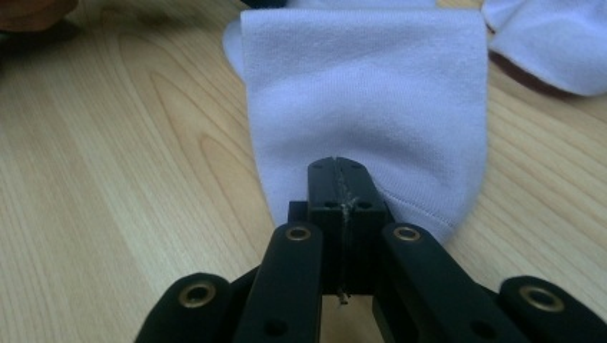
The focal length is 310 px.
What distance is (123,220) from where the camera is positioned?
120 millimetres

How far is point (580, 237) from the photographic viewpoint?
0.326 ft

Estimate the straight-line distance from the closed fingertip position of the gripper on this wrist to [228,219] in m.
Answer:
0.04

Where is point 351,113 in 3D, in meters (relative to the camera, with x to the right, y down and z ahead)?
(0.014, -0.017, 0.092)

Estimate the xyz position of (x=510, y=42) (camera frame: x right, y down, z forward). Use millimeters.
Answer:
(82, -51, 122)

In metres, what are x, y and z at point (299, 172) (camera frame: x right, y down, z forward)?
(-0.001, 0.000, 0.097)

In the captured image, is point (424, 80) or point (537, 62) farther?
point (537, 62)

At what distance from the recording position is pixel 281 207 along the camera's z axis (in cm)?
9.7

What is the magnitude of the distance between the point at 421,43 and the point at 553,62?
0.207 feet

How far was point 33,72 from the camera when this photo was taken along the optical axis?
0.16 metres

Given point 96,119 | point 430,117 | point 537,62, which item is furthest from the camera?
point 96,119

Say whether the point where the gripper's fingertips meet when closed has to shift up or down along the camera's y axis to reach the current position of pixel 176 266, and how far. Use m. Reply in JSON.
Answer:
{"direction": "down", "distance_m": 0.027}

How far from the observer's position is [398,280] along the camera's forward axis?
0.06 meters

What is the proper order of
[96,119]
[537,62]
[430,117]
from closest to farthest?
[430,117] → [537,62] → [96,119]

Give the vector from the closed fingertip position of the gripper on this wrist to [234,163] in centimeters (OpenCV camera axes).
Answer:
(-3.7, -1.0, 1.3)

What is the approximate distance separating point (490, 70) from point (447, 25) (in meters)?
0.06

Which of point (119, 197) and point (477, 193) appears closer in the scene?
point (477, 193)

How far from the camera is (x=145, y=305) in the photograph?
0.347ft

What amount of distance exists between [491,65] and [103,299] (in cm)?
17.7

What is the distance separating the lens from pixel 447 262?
2.38 inches

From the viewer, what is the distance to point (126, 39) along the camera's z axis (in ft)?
0.55

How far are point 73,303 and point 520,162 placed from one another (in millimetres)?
167

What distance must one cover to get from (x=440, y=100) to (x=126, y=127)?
0.13m

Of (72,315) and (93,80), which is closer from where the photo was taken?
(72,315)

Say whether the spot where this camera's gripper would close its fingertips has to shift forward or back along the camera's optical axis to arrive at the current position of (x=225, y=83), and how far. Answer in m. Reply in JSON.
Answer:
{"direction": "forward", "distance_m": 0.032}

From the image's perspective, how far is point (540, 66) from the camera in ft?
0.38

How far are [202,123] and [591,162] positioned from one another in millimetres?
150
